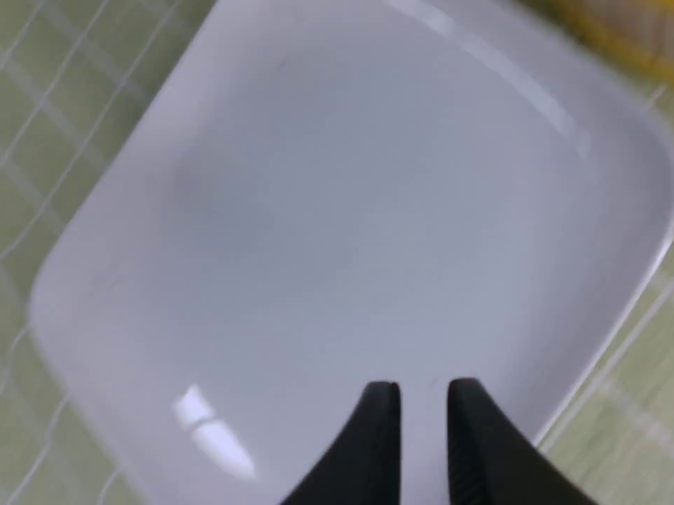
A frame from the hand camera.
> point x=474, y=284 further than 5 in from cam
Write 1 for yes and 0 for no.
1
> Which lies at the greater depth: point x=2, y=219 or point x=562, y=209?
point x=2, y=219
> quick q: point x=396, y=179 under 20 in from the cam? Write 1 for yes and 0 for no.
1
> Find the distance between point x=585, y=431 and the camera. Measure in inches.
9.7
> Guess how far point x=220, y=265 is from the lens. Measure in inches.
13.1
